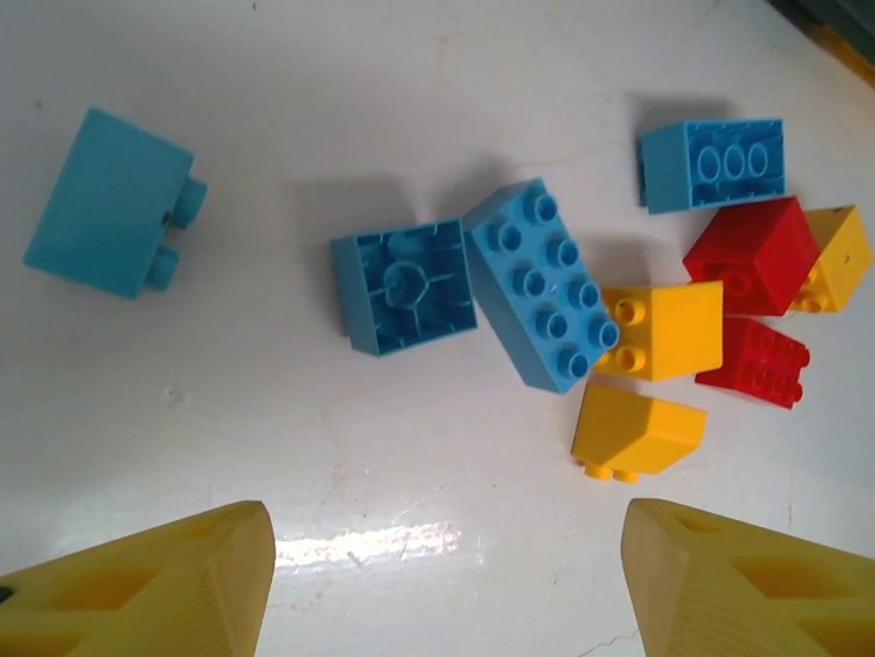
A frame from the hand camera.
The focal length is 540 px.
Please check if the fingers are aligned to the blue lego seen at 123,190 within 4 cm. Yes or no? Answer: no
What's the left-right and up-down distance between where the gripper is pointing and the blue brick seen at 697,164? I need it in cm. Answer: 9.3 cm right; 4.1 cm up
how far is the yellow brick seen at 670,325 off the gripper centerline, left or right? I need it in cm. Answer: 7.6 cm right
